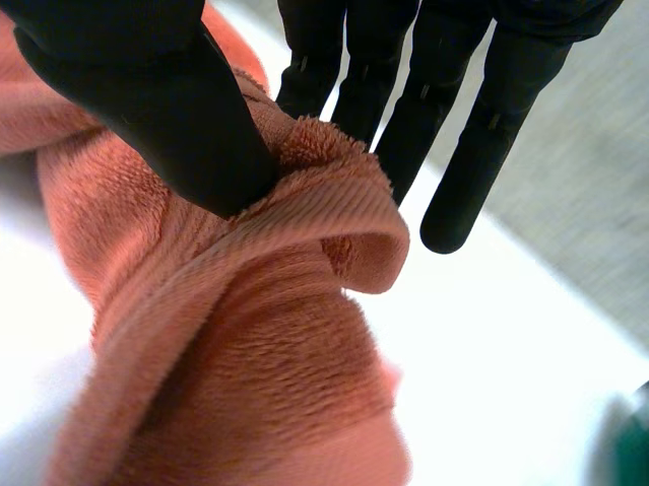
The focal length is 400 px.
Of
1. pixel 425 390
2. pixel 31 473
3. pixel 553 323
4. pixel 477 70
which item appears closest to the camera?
pixel 31 473

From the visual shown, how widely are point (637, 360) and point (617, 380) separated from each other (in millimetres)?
119

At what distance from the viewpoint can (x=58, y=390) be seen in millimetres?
132

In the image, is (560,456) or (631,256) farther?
(631,256)

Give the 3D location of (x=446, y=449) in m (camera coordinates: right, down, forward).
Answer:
(0.063, 0.106, 0.205)

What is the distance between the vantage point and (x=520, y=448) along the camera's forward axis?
0.237 meters

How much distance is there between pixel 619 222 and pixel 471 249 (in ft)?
0.700

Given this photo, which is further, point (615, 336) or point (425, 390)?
point (615, 336)

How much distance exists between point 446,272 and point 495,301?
0.059 metres

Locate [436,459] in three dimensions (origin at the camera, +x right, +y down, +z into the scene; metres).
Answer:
(0.055, 0.107, 0.197)

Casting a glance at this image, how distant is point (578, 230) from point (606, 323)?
0.128m

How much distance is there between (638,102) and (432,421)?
46.6 cm

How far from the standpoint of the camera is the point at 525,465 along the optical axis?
22.9cm

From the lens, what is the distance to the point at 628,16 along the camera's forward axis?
0.445 meters

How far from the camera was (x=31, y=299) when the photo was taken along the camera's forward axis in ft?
0.483

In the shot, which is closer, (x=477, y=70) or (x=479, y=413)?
(x=479, y=413)

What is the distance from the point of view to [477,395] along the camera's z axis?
0.251 m

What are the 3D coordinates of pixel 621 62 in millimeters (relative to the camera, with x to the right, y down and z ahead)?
(340, -208, 457)

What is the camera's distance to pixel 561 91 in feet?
1.616

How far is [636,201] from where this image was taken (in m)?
0.481

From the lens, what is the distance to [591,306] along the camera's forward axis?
0.533 metres

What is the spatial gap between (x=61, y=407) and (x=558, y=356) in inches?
14.90

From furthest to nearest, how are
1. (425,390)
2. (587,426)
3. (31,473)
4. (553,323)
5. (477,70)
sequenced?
(477,70) > (553,323) > (587,426) > (425,390) > (31,473)
